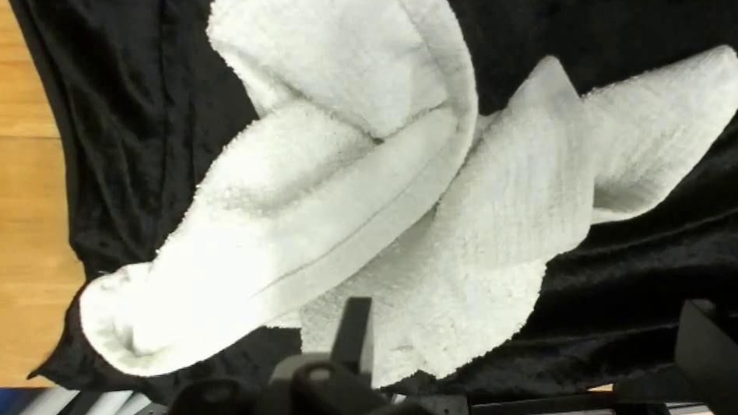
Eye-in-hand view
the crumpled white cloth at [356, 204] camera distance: 241 millimeters
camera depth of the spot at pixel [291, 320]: 270 millimeters
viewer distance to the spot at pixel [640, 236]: 278 millimeters
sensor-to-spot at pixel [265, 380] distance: 327 millimeters
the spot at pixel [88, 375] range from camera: 343 millimeters
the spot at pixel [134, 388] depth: 343 millimeters
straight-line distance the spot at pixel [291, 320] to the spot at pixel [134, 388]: 136 millimeters
